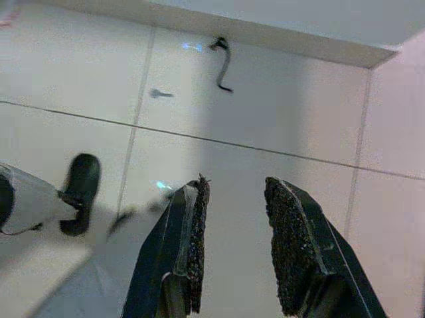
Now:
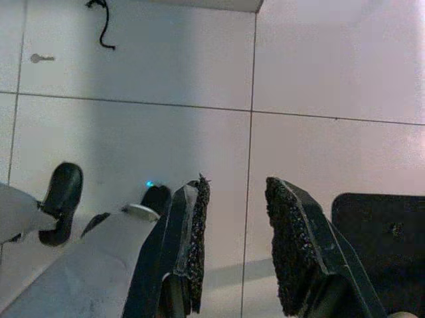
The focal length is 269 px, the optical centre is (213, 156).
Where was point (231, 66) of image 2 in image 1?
[341, 120]
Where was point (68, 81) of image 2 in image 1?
[183, 118]
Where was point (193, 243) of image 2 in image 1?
on the gripper
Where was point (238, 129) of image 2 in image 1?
[341, 184]
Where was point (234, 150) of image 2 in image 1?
[335, 204]
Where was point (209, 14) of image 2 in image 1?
[324, 65]
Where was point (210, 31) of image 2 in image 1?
[324, 83]
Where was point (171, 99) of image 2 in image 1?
[280, 148]
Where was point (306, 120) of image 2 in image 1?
[409, 182]
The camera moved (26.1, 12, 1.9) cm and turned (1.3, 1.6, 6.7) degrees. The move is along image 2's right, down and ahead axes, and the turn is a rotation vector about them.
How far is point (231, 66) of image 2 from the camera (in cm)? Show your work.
In image 1: (341, 120)
Lens distortion: small
Corrected for the turn = (341, 120) rotated by (-1.3, -1.6, -6.7) degrees = (327, 113)
Disparity in x = 327 - 231 = 96 px
Pixels from centre = 327 - 213 = 114 px
Depth = (focal length · move right - pixels from centre · move ahead) / disparity = (269 · 26.1 - 114 · 1.9) / 96 = (7020.9 - 216.6) / 96 = 6804.3 / 96 = 70.9 cm
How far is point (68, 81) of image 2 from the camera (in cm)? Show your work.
In image 1: (183, 118)
Lens distortion: small
Corrected for the turn = (183, 118) rotated by (-1.3, -1.6, -6.7) degrees = (172, 128)
Disparity in x = 172 - 68 = 104 px
Pixels from centre = 172 - 213 = -41 px
Depth = (focal length · move right - pixels from centre · move ahead) / disparity = (269 · 26.1 - (-41) · 1.9) / 104 = (7020.9 - (-77.9)) / 104 = 7098.8 / 104 = 68.3 cm
